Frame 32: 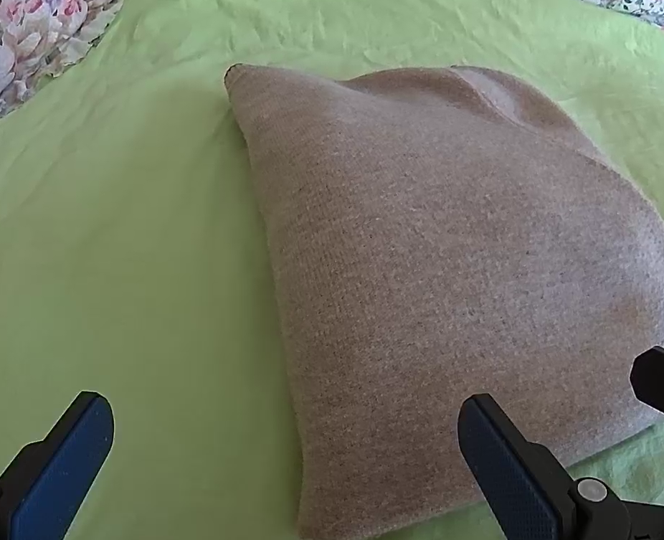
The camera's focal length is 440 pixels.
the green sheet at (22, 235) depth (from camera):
23.8cm
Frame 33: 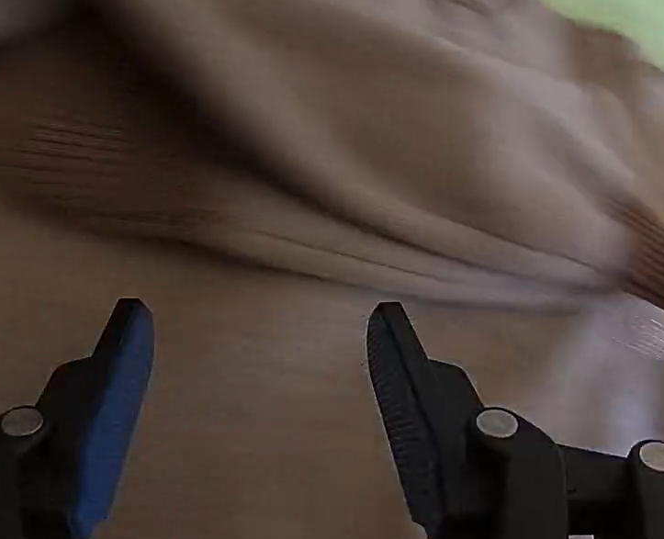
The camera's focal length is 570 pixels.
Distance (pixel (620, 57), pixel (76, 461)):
40.8cm
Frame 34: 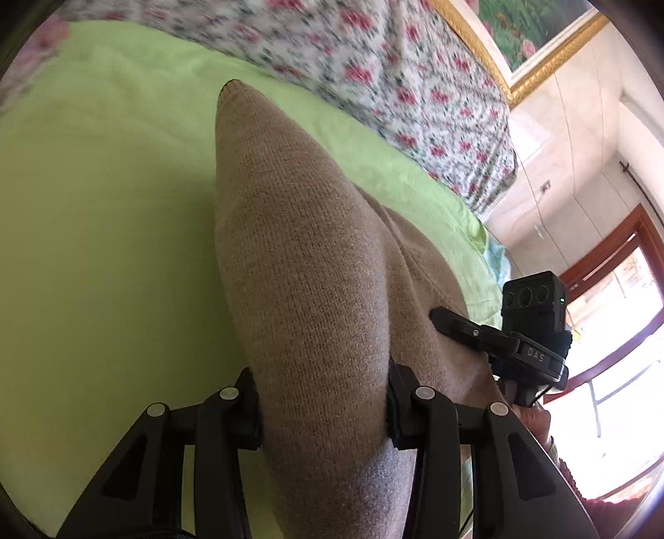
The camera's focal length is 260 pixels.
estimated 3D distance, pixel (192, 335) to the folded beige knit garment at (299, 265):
10.7cm
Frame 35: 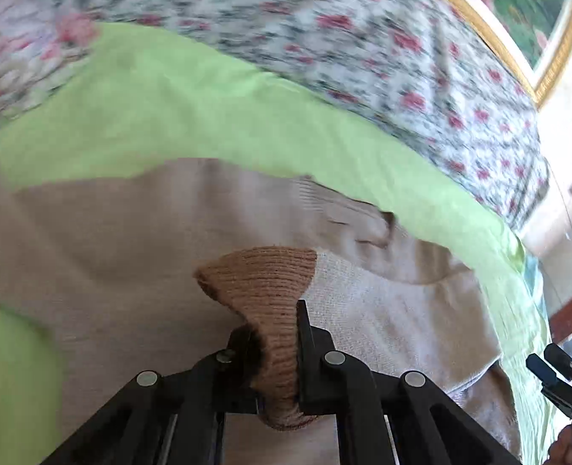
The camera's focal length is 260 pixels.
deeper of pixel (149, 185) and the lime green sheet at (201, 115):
the lime green sheet at (201, 115)
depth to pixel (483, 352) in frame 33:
20.6cm
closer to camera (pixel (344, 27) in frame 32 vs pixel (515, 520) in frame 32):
pixel (515, 520) in frame 32
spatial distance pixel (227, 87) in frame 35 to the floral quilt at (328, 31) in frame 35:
15.9cm
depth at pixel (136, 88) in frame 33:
15.8cm
